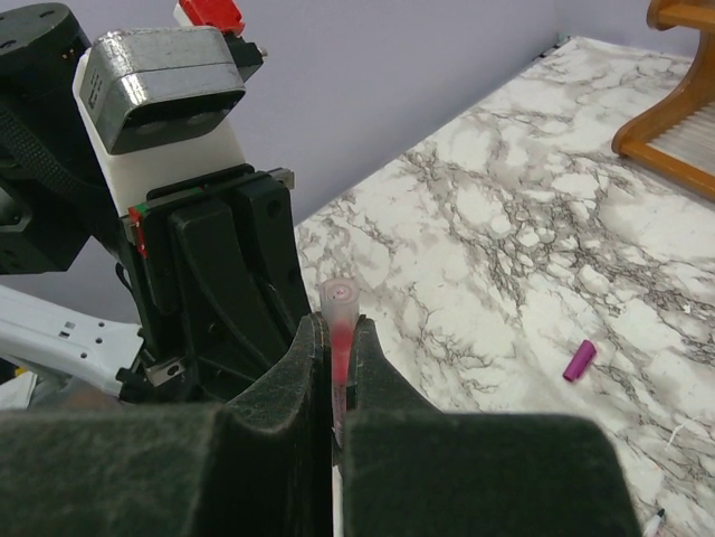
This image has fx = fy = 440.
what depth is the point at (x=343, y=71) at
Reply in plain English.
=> From where the picture was taken, the point at (x=343, y=71) is about 66.8cm away.
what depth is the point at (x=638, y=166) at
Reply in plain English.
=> From where the picture was taken, the point at (x=638, y=166) is about 48.9cm away.
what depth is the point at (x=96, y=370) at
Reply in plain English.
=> From where the picture was taken, the point at (x=96, y=370) is about 40.8cm away.
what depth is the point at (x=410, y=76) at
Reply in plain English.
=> From where the picture was taken, the point at (x=410, y=76) is about 72.3cm away.
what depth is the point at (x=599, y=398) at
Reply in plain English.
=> From where the picture was taken, the point at (x=599, y=398) is about 37.0cm away.
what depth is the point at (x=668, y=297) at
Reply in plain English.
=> From where the picture was taken, the point at (x=668, y=297) is about 39.4cm away.
